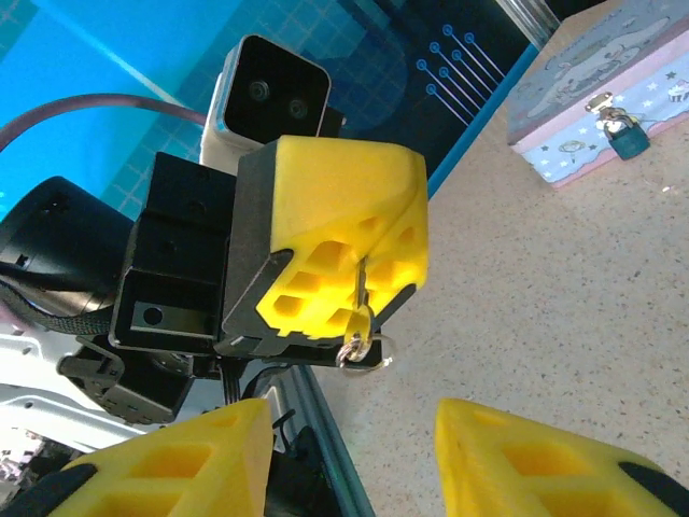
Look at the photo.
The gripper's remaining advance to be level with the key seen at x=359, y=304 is 3.5 centimetres.
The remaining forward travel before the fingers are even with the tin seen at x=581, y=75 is 37.1 centimetres.
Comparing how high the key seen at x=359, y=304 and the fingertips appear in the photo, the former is higher.
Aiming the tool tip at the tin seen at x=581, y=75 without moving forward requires 22.3 centimetres to the right and 5.6 centimetres up.
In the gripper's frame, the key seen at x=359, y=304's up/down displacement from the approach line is 0.8 centimetres up.
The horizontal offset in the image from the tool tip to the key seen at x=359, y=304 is 0.2 centimetres to the right.
